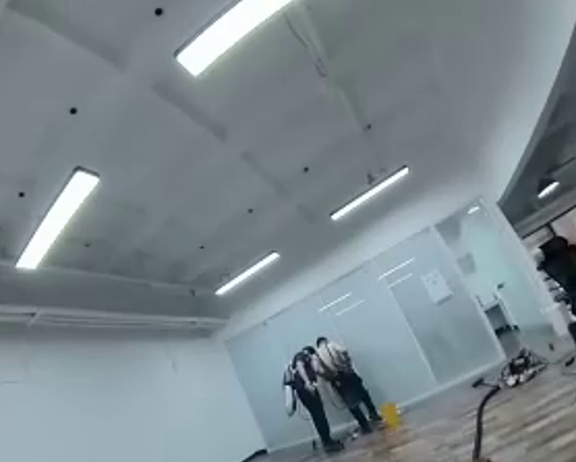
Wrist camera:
Find the depth of pixel (257, 98). (Unit: metres) A rough figure will do.
=> 3.6 m
For pixel (405, 110) and pixel (104, 235), which is farther from the camera?
=> pixel (405, 110)
I want to know how far pixel (434, 79) is from the camera. (Unit: metres) A rough figure will do.
=> 4.4 m
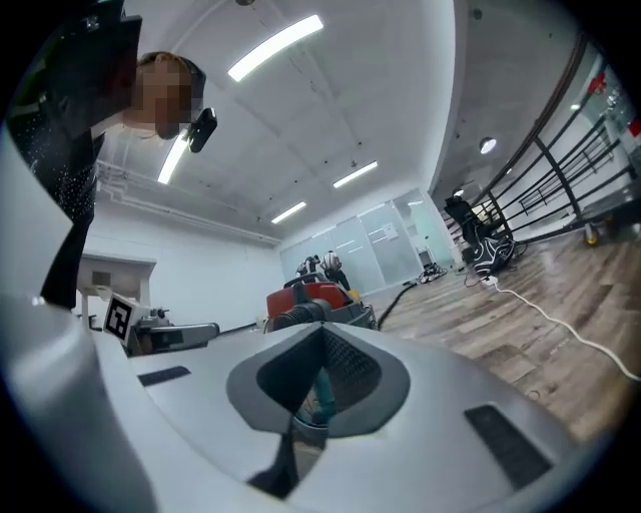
Find the depth of pixel (210, 170). (Unit: metres) A rough figure will do.
=> 3.1 m
For pixel (226, 217) and pixel (202, 184), which is farther from the camera?
=> pixel (226, 217)
I want to know how far pixel (450, 264) is from the camera. (Unit: metres) A rough figure will do.
=> 3.6 m
